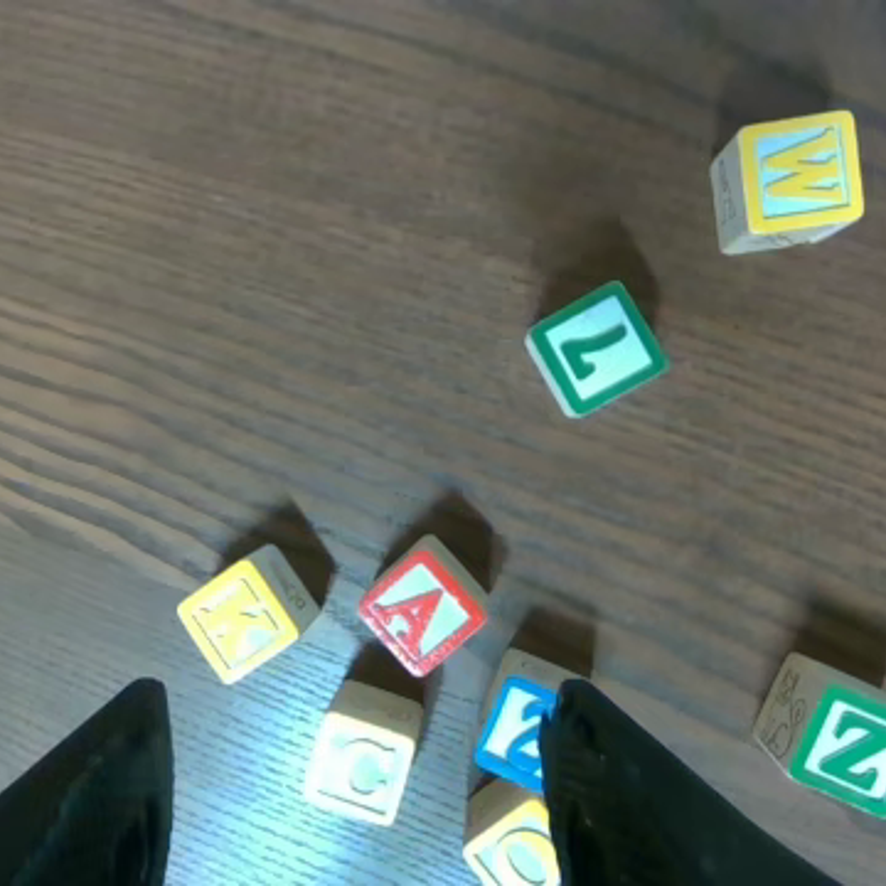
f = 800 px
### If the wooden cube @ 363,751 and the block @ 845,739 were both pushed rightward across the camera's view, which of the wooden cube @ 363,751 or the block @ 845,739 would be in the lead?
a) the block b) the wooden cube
a) the block

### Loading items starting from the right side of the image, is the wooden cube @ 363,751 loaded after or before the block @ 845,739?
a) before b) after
b) after

